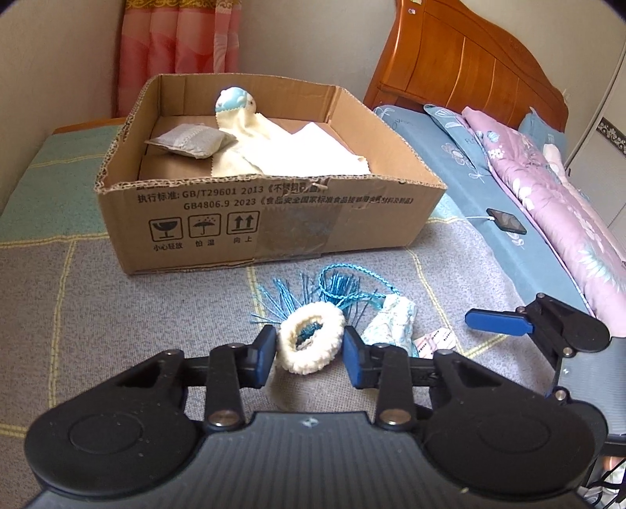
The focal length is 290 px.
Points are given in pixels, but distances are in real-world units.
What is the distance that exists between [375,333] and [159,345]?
0.430 feet

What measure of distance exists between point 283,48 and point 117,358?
1.15 metres

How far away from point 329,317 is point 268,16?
3.662 ft

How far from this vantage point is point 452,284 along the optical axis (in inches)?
10.23

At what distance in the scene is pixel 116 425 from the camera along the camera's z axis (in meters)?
0.05

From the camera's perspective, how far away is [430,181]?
22.7 cm

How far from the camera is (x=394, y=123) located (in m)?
0.93

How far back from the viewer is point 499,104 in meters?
1.11

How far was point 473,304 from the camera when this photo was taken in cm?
24.9

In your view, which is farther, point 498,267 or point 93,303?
point 498,267

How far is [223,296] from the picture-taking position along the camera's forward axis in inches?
7.36

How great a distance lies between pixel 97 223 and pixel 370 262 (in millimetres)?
235

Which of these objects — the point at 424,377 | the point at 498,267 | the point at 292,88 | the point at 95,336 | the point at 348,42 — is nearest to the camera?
the point at 424,377

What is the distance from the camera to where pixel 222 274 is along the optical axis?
19.9 centimetres

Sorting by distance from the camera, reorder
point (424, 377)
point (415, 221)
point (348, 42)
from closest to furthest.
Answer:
point (424, 377) < point (415, 221) < point (348, 42)

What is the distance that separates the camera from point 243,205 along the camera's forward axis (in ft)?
0.53

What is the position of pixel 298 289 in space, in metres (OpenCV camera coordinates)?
(-0.008, 0.019, 0.209)

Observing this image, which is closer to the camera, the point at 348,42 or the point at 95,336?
the point at 95,336

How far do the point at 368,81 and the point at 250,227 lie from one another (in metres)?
1.24

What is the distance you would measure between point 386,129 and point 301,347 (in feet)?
0.78

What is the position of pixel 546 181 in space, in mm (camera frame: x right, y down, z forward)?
(870, -303, 777)

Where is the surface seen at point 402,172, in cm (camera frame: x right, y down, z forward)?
(8.8, -8.7, 26.1)

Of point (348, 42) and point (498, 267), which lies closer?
point (498, 267)
